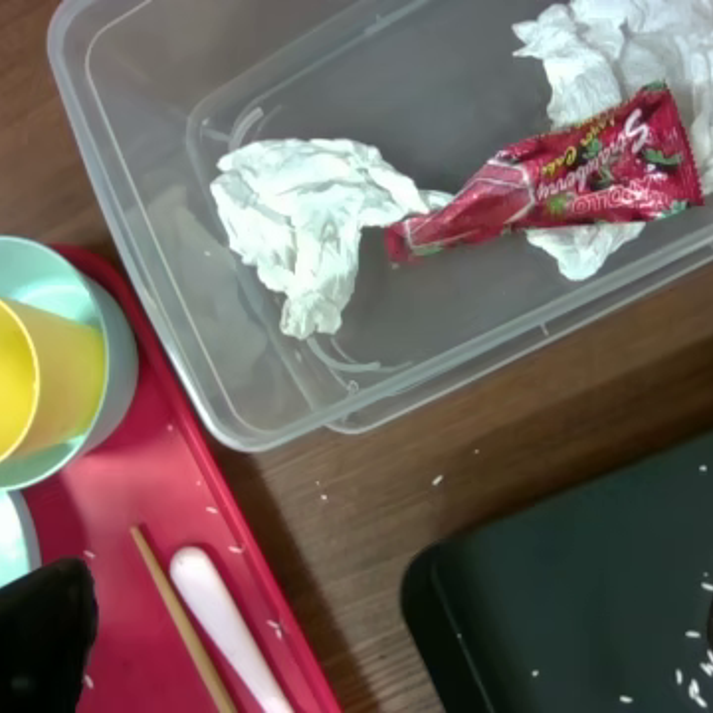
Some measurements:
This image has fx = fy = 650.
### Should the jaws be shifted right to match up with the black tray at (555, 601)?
yep

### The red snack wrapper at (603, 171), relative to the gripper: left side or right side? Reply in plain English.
Compared with the jaws, the red snack wrapper is off to the right.

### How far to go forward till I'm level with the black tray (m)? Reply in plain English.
The along-axis distance from the fingertips to the black tray works out to 0.153 m.

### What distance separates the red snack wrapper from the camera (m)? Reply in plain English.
By my estimate, the red snack wrapper is 0.271 m from the camera.

